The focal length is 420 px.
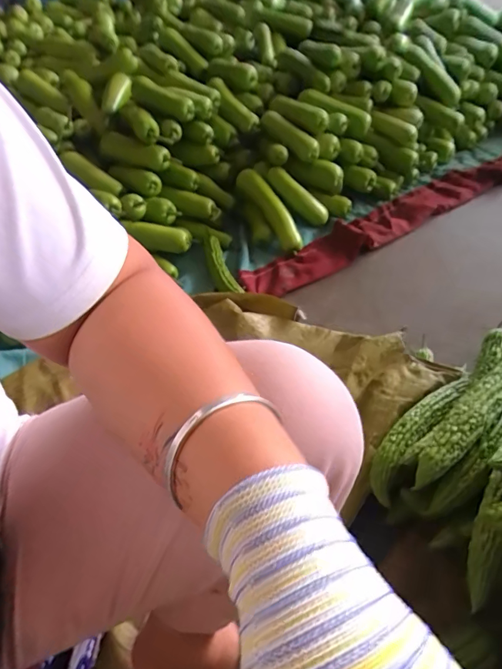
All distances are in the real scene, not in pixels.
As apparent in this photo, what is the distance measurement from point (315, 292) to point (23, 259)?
791 millimetres

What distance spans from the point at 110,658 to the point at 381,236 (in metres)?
0.999

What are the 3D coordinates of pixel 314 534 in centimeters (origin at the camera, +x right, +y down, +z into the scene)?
(2.1, 6.7, 13.9)

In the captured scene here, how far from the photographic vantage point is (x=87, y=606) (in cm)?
30.4

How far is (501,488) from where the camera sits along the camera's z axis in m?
0.466

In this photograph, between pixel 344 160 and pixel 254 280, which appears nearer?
pixel 254 280

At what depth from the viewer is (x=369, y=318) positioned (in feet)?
2.917

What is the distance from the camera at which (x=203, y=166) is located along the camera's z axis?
3.849 ft

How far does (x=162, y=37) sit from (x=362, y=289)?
1069 millimetres

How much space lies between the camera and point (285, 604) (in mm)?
124

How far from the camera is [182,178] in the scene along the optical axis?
3.613ft

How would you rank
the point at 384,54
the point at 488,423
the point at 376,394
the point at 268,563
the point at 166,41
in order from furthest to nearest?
the point at 166,41 → the point at 384,54 → the point at 376,394 → the point at 488,423 → the point at 268,563

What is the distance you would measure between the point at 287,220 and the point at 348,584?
98.0 cm

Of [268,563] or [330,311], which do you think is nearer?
[268,563]

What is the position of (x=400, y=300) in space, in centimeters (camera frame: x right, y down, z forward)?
(34.2, -7.9, 95.7)

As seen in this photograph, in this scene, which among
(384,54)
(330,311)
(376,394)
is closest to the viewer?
(376,394)

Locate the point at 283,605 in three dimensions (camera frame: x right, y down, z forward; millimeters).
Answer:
(10, 80, 123)

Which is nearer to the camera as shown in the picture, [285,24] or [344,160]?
[344,160]

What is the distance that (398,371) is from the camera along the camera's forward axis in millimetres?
716

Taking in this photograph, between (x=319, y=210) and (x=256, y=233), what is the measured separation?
17.3 cm

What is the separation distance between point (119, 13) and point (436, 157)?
1.397 m

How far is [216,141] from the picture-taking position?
1127mm

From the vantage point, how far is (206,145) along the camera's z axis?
3.739 feet
